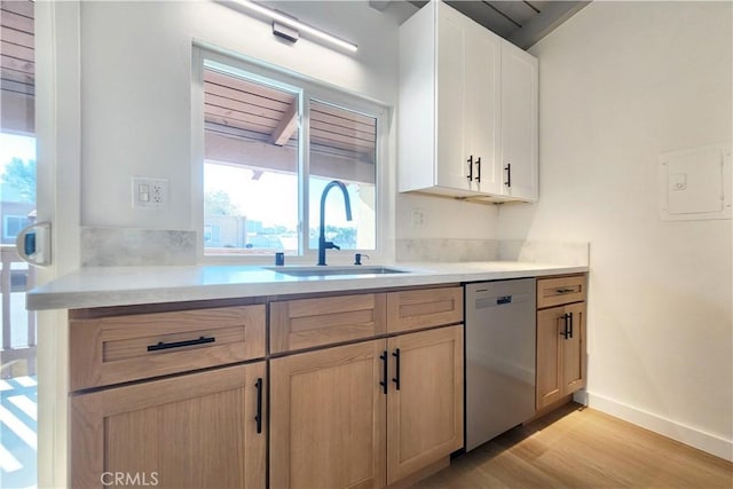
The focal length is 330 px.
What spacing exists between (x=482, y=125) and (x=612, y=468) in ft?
6.20

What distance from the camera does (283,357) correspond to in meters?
1.02

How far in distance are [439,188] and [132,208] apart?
4.96 feet

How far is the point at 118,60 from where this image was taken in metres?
1.31

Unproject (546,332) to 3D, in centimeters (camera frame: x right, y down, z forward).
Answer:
(99, 48, 183)

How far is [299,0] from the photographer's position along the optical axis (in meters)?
1.72

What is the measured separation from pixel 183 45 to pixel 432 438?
1.97 meters

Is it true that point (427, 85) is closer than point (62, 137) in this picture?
No

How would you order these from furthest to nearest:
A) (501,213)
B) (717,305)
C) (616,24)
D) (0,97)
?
(501,213) > (616,24) > (717,305) > (0,97)

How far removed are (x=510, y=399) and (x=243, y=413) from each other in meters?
1.28

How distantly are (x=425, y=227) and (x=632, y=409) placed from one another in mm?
1594

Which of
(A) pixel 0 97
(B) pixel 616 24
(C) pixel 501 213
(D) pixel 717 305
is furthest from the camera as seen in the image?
(C) pixel 501 213

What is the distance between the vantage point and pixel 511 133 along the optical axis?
222cm

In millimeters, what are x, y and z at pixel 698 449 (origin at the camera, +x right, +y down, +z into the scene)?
(1666, 1030, 1673)

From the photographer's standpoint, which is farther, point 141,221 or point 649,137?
point 649,137

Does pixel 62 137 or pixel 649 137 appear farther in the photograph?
pixel 649 137

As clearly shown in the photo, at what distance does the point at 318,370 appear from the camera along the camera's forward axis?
1083mm

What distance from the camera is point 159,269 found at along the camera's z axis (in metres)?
1.27

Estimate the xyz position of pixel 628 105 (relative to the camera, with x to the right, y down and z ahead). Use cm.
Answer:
(153, -81, 195)

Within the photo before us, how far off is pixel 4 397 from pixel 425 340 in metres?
1.52

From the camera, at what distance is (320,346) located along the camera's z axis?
1.09m

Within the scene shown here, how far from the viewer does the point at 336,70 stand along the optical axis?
1.87 meters

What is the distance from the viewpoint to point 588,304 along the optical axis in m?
2.13
